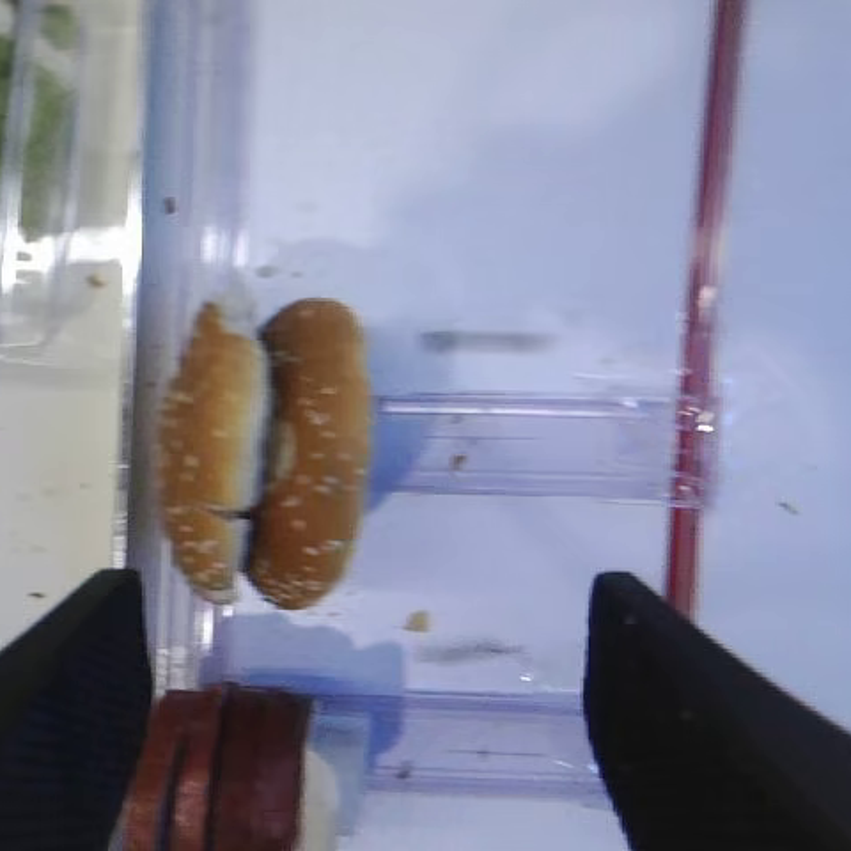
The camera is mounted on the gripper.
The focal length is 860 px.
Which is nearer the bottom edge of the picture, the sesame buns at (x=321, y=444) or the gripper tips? The gripper tips are nearer the bottom of the picture than the sesame buns at (x=321, y=444).
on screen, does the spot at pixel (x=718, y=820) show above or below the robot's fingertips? The spot at pixel (x=718, y=820) appears below the robot's fingertips in the picture.
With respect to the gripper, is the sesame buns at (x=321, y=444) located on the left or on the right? Should be left.
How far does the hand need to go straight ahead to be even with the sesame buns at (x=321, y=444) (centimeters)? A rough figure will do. Looks like 10 centimeters.
